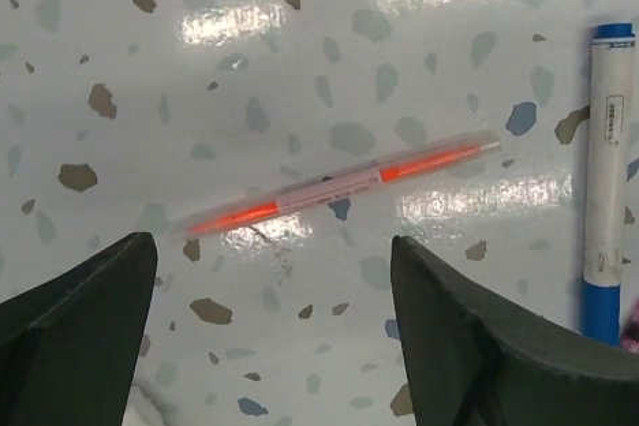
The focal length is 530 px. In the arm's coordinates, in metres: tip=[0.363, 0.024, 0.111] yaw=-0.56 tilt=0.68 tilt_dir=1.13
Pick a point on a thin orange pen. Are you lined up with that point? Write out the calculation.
Thin orange pen: pixel (340, 185)
Spot straight below the gripper: (300, 172)
Gap right in the image ≈ 0.018 m
Gap up in the image ≈ -0.004 m
Image right, in the arm's axes = (cos(yaw), sin(yaw)) = (cos(-0.56), sin(-0.56)) = (0.847, -0.531)
Image up, in the arm's axes = (-sin(yaw), cos(yaw)) = (0.531, 0.847)
Move = gap right * image right + gap up * image up = 0.018 * (0.847, -0.531) + (-0.004) * (0.531, 0.847) = (0.013, -0.013) m
Target = tip + move = (0.363, 0.024) + (0.013, -0.013) = (0.376, 0.011) m
Length of the move = sqrt(0.013^2 + (-0.013)^2) = 0.018 m
Lined up (within 0.02 m)? 0.018 < 0.02, so yes
